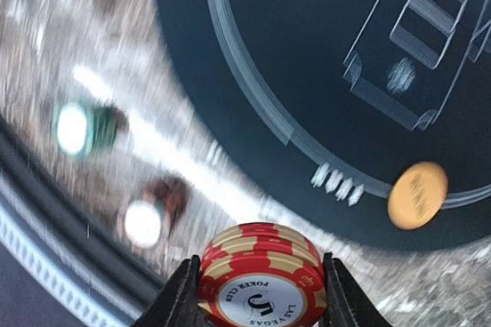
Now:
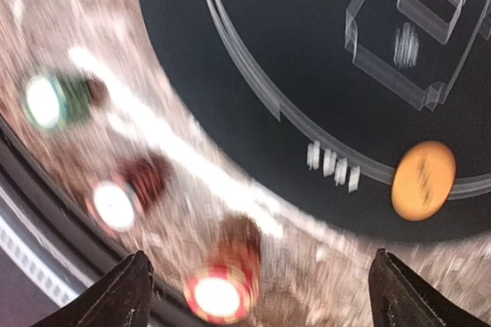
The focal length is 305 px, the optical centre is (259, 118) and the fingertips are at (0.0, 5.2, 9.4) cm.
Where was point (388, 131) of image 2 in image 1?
[385, 152]
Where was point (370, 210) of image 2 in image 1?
[371, 222]
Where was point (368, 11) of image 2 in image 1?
[366, 44]
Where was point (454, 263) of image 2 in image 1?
[450, 267]
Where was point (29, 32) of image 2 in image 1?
[50, 61]
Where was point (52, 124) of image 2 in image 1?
[78, 151]
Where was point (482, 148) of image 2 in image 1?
[472, 165]
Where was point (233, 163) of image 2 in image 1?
[250, 182]
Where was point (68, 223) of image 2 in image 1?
[91, 241]
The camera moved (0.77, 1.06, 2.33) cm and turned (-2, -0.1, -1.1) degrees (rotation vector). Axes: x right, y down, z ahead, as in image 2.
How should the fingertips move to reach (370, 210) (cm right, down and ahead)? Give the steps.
Same point in image 1: (371, 222)
Lens distortion: too large to triangulate
Estimated depth ≈ 19.5 cm
Right of the camera ≈ 7.7 cm
Down from the camera ≈ 6.3 cm
From the fingertips = (right, down, depth) − fingertips = (7.7, 6.3, 19.5) − (0.0, 5.2, 9.4) = (7.7, 1.1, 10.1) cm
Is that point where the fingertips would close? no
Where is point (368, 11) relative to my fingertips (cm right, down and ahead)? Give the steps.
Same point in image 1: (366, 44)
Lens distortion: too large to triangulate
Estimated depth ≈ 17.8 cm
Right of the camera ≈ 6.9 cm
Down from the camera ≈ -6.8 cm
From the fingertips = (right, down, depth) − fingertips = (6.9, -6.8, 17.8) − (0.0, 5.2, 9.4) = (6.9, -12.0, 8.4) cm
Is that point where the fingertips would close? no
